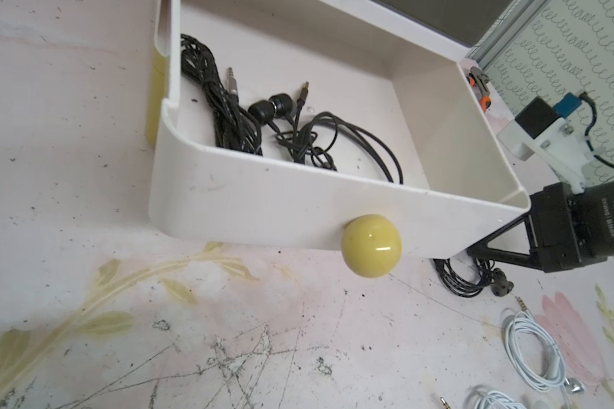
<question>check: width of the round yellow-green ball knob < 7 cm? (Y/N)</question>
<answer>Y</answer>
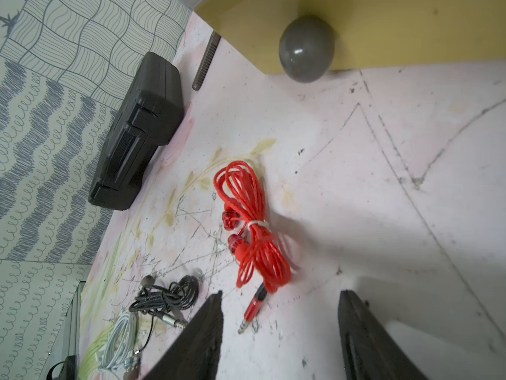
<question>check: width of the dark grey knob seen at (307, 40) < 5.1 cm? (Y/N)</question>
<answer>Y</answer>
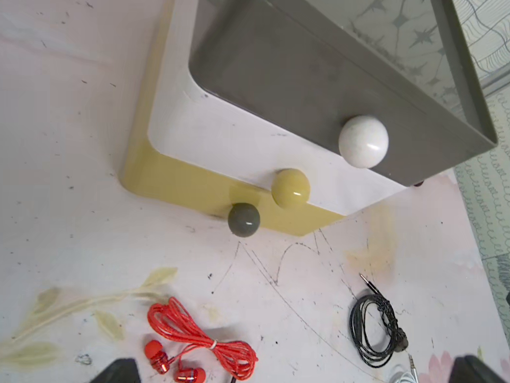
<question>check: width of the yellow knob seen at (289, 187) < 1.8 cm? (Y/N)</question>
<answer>N</answer>
